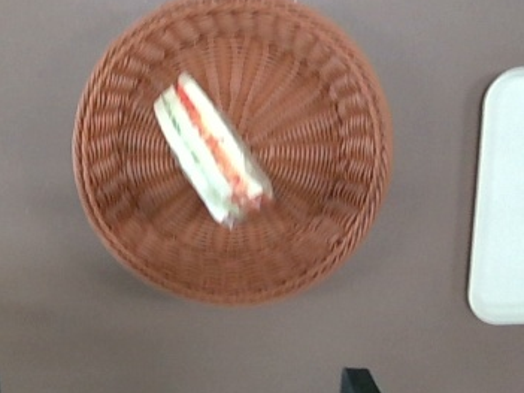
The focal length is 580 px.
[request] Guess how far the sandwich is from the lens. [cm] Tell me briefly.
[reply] 49.5 centimeters or so.
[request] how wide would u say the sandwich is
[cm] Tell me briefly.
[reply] Maybe 5.5 centimeters.
